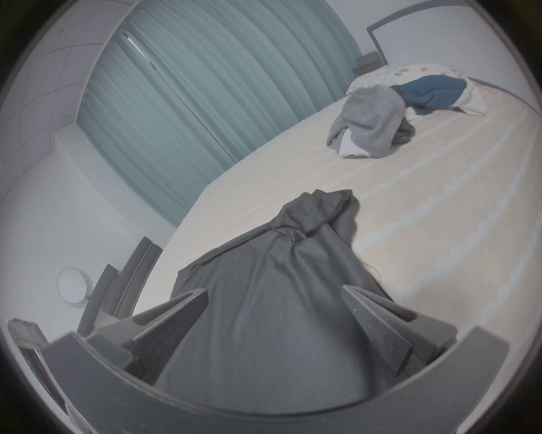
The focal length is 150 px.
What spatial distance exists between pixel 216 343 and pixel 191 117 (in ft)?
5.66

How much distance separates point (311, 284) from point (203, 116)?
1647 mm

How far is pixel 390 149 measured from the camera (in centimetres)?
24.3

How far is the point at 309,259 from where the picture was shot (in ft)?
0.64

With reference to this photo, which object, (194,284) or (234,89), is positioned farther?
(234,89)

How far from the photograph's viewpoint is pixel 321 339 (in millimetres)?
122

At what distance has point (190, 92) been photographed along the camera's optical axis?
1.02 meters

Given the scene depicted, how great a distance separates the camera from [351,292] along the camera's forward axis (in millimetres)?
79

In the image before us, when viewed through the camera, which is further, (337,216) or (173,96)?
(173,96)

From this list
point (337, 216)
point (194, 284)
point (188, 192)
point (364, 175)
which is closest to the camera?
point (337, 216)

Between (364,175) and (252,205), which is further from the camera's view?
(252,205)

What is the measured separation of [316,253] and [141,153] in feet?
7.38

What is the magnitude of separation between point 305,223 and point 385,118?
0.877ft

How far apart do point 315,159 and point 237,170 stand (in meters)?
0.70

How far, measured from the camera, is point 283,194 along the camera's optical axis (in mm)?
372

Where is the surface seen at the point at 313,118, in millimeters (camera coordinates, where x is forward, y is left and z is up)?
(829, -283, 648)

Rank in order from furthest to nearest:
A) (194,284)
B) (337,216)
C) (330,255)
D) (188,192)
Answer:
(188,192) → (194,284) → (337,216) → (330,255)

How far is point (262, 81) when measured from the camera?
100.0 centimetres

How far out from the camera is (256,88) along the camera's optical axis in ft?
3.40

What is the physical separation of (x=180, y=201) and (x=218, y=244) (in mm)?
1890

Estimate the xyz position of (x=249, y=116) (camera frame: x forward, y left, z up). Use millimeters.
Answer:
(1210, 194, 947)

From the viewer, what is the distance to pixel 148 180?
5.421ft

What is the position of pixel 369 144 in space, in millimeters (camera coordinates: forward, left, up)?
(238, -196, 145)
